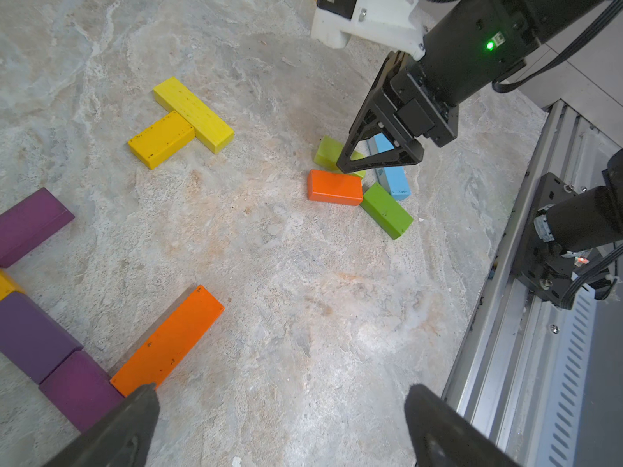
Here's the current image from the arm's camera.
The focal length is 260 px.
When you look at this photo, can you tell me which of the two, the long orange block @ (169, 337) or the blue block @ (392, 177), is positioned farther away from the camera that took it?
The more distant is the blue block.

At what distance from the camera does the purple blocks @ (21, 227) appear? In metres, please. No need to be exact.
Roughly 0.18 m from the viewpoint.

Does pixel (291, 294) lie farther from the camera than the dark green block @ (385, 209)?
No.

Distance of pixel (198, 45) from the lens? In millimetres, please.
Roughly 316 mm from the viewpoint.

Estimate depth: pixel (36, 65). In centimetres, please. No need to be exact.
Somewhere near 24 cm.

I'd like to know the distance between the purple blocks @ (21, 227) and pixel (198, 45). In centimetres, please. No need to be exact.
Somewhere around 27 cm.

